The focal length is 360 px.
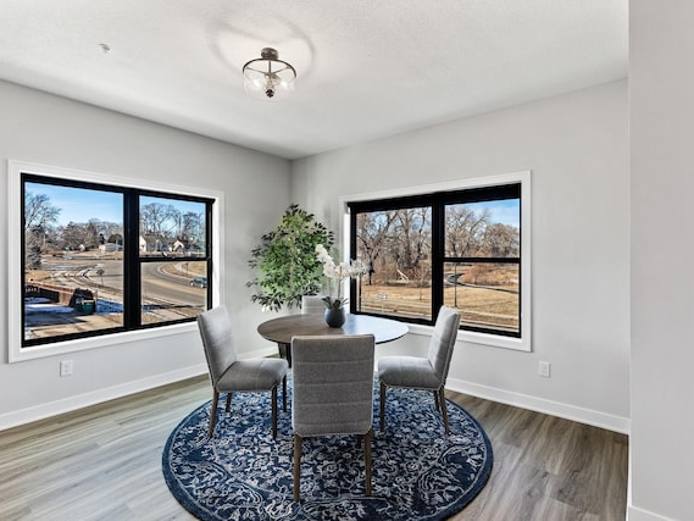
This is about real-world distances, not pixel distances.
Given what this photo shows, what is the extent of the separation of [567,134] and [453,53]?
4.27ft

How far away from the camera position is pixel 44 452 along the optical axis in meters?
2.38

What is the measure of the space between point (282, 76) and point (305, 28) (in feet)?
1.19

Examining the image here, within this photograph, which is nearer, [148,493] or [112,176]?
[148,493]

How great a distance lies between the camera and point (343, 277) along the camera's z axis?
10.0ft

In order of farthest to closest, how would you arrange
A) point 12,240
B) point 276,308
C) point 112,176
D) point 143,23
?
point 276,308
point 112,176
point 12,240
point 143,23

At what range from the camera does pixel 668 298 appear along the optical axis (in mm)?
1656

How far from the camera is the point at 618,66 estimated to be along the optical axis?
101 inches

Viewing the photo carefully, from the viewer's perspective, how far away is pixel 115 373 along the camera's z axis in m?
3.31

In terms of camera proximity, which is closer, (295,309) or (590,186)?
(590,186)

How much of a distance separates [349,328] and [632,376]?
5.89 feet

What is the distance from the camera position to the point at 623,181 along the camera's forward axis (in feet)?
8.98

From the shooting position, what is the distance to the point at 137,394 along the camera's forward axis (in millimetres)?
3367

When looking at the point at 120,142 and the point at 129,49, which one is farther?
the point at 120,142

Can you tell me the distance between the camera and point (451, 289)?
379 cm

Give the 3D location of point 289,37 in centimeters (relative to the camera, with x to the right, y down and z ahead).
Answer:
(-35, -137, 217)

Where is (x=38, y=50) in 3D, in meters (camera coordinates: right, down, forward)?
(-2.03, -1.38, 2.29)

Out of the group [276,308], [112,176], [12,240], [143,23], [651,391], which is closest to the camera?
[651,391]

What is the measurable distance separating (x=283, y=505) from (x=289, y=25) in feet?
8.77

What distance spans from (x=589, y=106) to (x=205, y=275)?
408 centimetres

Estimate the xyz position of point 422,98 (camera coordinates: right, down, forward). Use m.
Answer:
(0.64, -1.38, 3.06)

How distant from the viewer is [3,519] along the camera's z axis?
5.81 ft

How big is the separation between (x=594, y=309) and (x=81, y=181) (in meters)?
4.50
